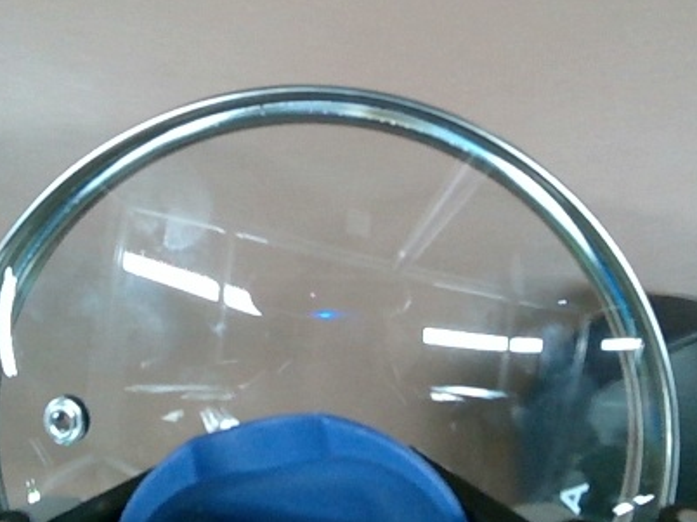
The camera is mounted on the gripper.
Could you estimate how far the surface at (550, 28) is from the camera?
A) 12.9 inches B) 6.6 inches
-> A
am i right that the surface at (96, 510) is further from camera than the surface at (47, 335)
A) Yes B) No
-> B
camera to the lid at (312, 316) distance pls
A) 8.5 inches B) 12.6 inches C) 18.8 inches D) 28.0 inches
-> B
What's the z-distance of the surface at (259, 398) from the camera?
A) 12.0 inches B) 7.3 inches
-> A
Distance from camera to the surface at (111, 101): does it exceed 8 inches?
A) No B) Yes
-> B
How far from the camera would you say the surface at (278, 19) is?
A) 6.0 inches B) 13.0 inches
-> B
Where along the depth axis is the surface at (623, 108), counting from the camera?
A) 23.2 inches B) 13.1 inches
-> B
